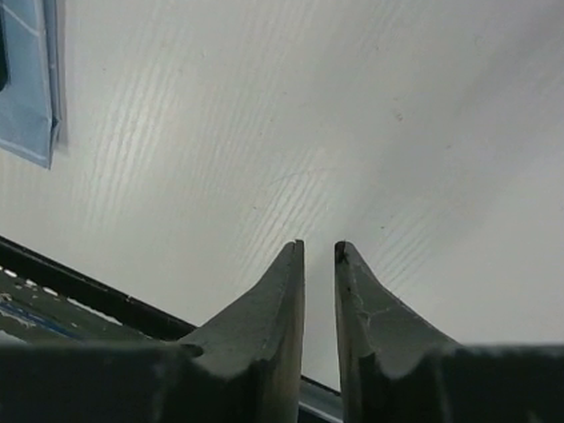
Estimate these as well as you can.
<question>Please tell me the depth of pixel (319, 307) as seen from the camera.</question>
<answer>34.2 cm from the camera.</answer>
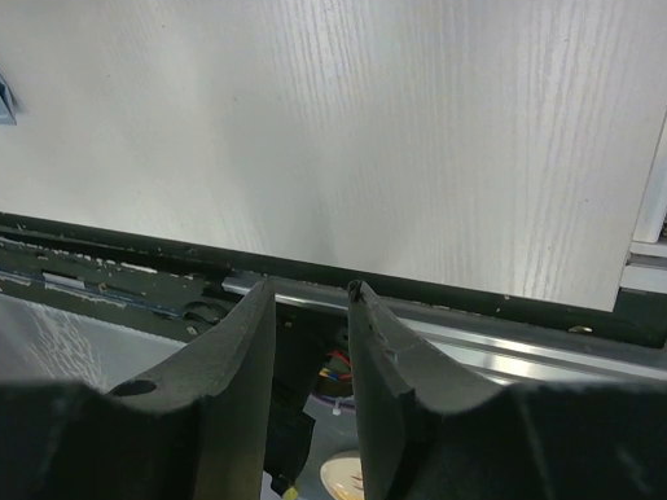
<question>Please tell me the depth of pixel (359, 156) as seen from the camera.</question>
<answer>31.2 cm from the camera.</answer>
